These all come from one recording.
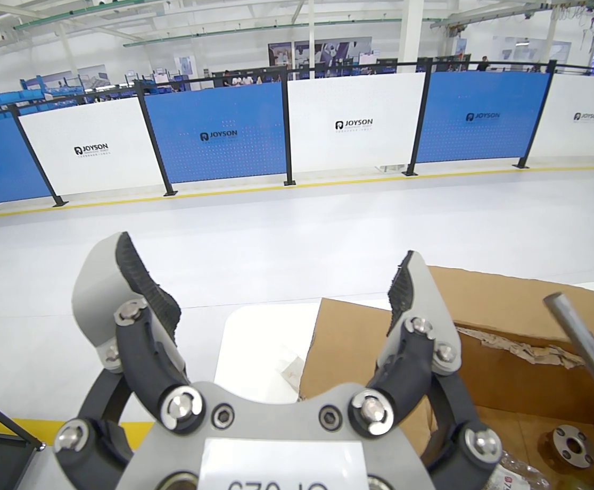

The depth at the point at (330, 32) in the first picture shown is 8.1 m.
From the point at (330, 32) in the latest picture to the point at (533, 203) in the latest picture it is 8.7 m.
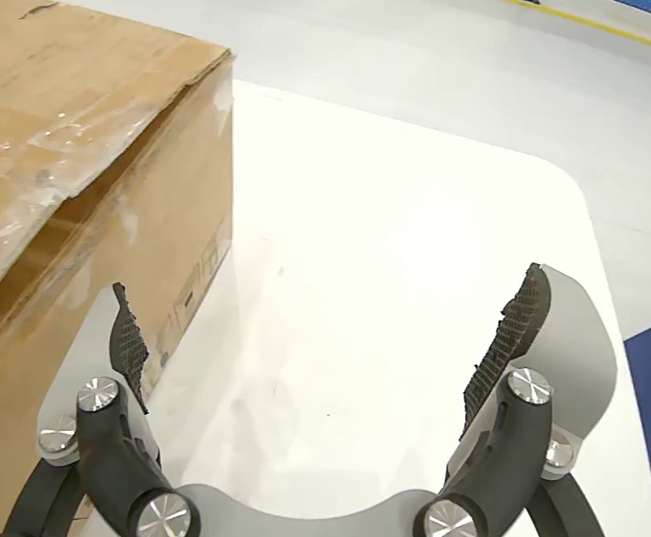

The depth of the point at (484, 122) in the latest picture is 1.6 m.
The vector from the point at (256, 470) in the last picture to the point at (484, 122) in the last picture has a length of 1.7 m.
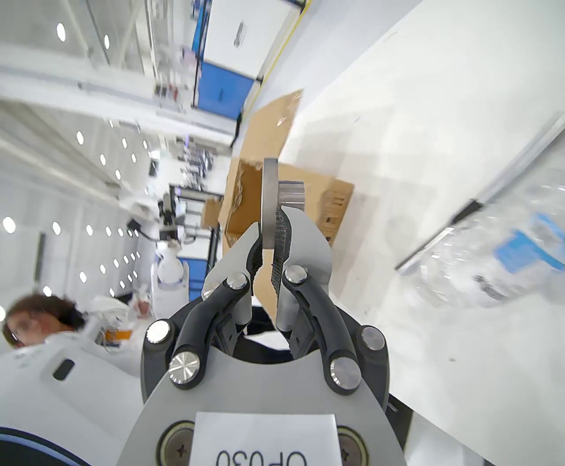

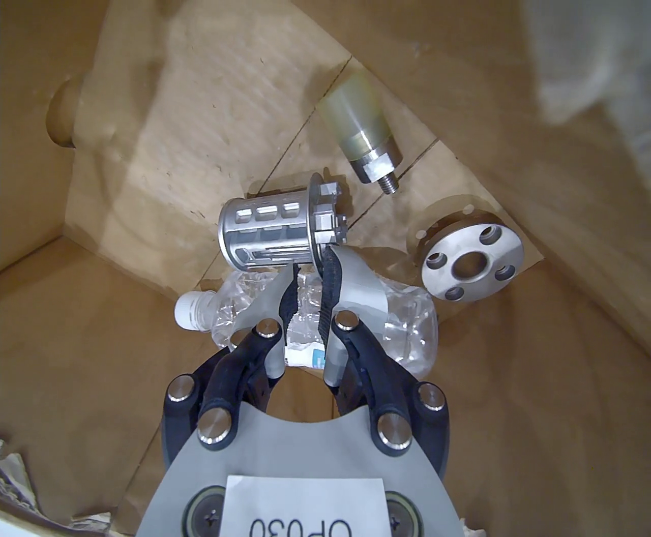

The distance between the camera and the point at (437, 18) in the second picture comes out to 2.1 m.
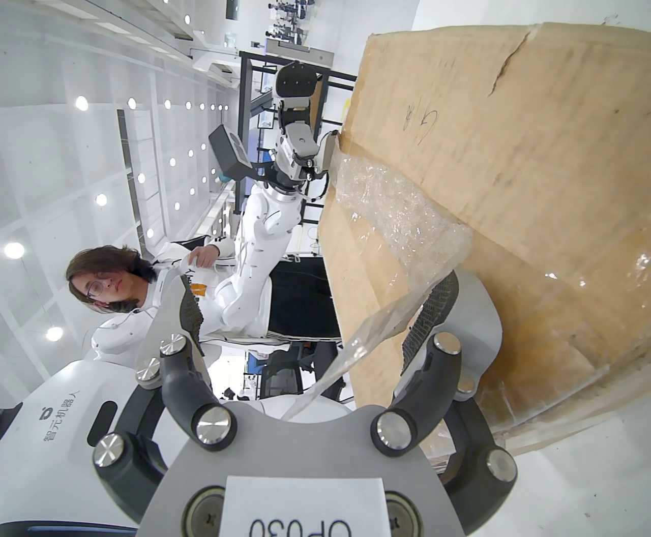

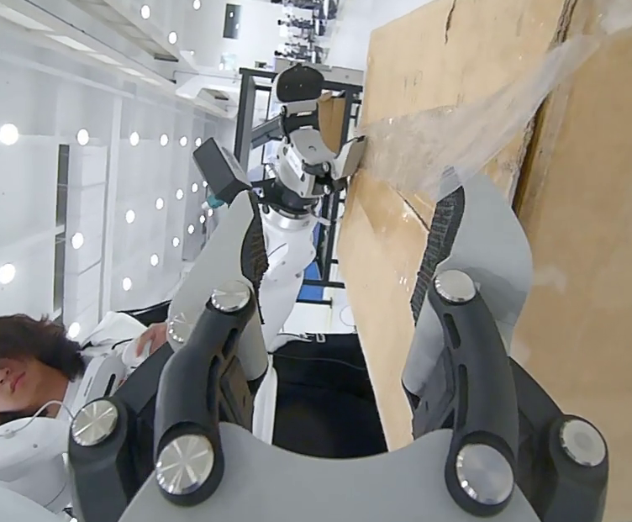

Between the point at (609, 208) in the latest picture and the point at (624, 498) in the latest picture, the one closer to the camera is the point at (609, 208) in the latest picture.
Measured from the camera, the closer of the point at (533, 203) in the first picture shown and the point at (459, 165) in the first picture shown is the point at (533, 203) in the first picture shown.
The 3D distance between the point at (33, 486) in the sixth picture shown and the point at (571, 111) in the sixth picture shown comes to 0.7 m.
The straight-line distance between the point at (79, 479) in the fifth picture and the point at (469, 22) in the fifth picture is 0.8 m.
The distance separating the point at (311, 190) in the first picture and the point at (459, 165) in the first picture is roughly 1.9 m.
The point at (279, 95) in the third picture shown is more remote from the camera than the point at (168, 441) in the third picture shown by 2.6 m.
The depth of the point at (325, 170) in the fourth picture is 0.4 m.
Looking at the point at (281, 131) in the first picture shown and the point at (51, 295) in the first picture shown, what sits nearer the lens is the point at (51, 295) in the first picture shown.
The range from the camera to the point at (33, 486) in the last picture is 0.6 m.
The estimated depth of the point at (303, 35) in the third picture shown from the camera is 2.2 m.
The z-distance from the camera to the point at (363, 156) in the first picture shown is 2.9 m.
